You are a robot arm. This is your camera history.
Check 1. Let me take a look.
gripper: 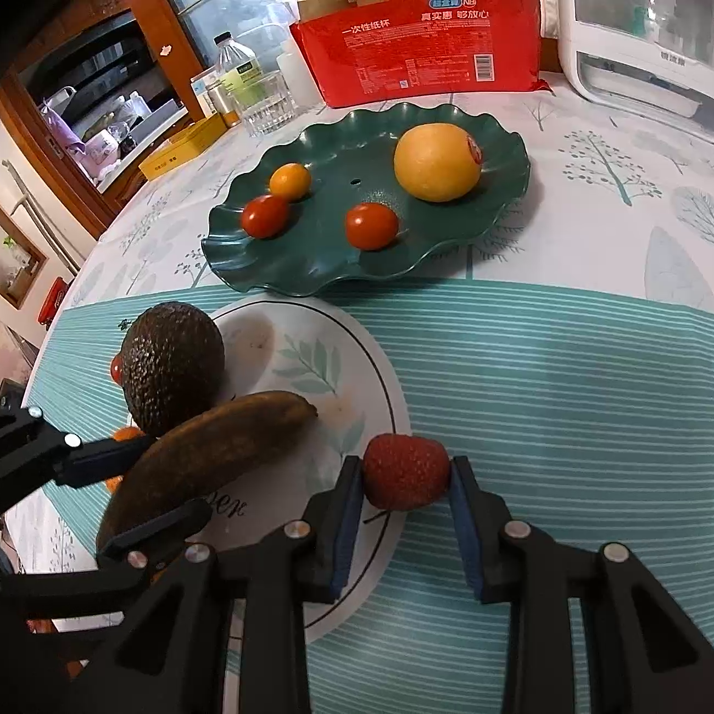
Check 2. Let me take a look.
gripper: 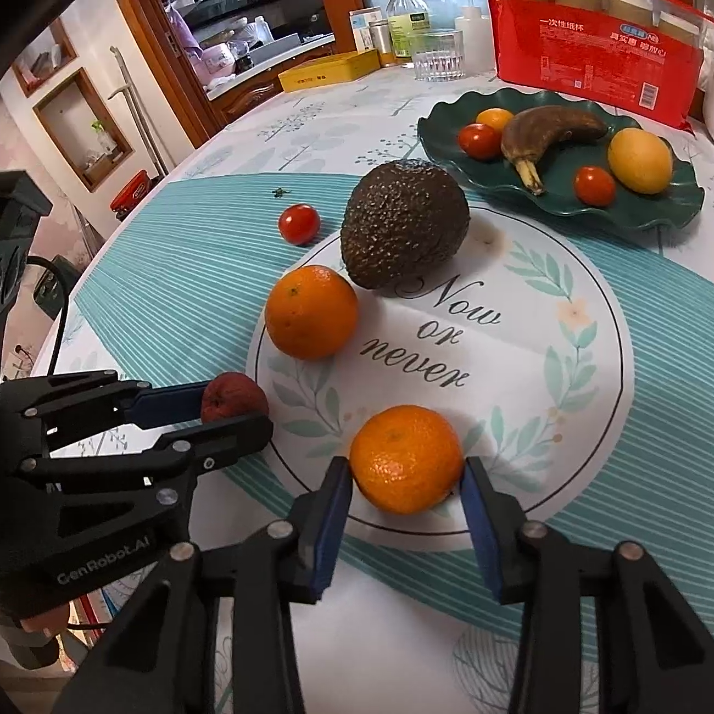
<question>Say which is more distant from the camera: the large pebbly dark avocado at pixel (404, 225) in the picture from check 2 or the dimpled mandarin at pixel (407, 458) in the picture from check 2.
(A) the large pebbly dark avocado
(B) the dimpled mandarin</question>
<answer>(A) the large pebbly dark avocado</answer>
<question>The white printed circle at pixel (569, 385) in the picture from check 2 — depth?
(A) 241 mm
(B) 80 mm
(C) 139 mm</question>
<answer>(C) 139 mm</answer>
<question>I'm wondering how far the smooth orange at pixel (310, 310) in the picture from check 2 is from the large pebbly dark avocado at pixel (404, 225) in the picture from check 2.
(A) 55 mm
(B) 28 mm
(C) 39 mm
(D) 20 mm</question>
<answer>(A) 55 mm</answer>
